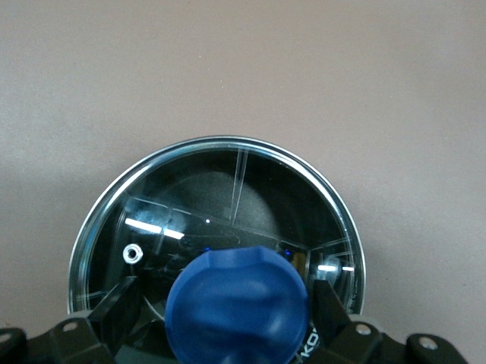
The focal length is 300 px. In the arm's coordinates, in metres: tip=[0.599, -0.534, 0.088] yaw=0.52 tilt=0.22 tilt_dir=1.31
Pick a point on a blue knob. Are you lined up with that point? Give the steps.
Blue knob: pixel (237, 303)
Spot straight below the gripper: (226, 296)
Error right in the image ≈ 0.001 m
Error up in the image ≈ 0.008 m (as if seen from straight overhead; perspective puts the point's pixel below the landing spot)
Image right, in the arm's axes = (cos(yaw), sin(yaw)) = (cos(0.52), sin(0.52)) = (0.868, 0.497)
Image up, in the arm's axes = (-sin(yaw), cos(yaw)) = (-0.497, 0.868)
Move = error right × image right + error up × image up = 0.001 × (0.868, 0.497) + 0.008 × (-0.497, 0.868) = (-0.003, 0.007) m
New position = tip + move = (0.599, -0.534) + (-0.003, 0.007) = (0.596, -0.527) m
Distance to move = √((-0.003)² + 0.007²) = 0.008 m
Lined up (within 0.02 m)? 0.008 < 0.02, so yes
